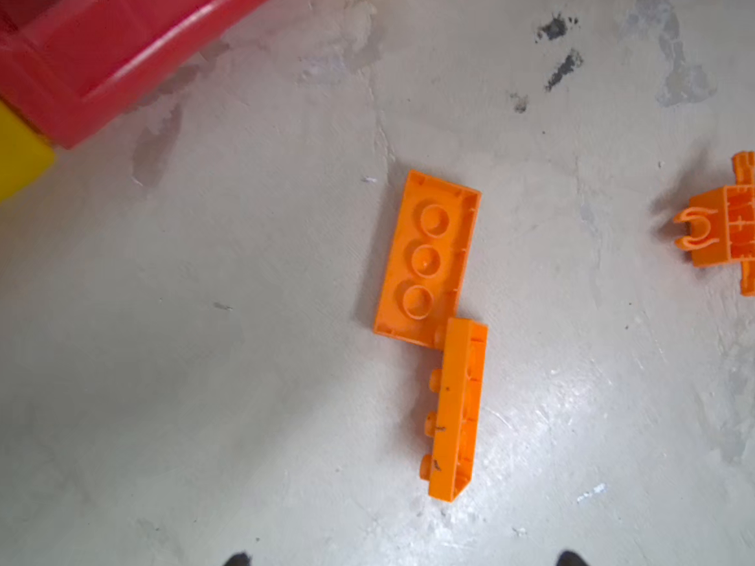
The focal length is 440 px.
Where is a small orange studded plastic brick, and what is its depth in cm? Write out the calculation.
Pixel: (433, 234)
Endpoints: (409, 341), (445, 181)
Span in the image = sqrt((445 - 409)**2 + (341 - 181)**2) = 164 px
True span ~ 6.4 cm
Depth = focal length * true span / span in the image = 440 * 6.4 / 164 = 17.2 cm
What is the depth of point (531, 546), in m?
0.198
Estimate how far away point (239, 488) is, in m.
0.176
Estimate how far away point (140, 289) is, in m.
0.170
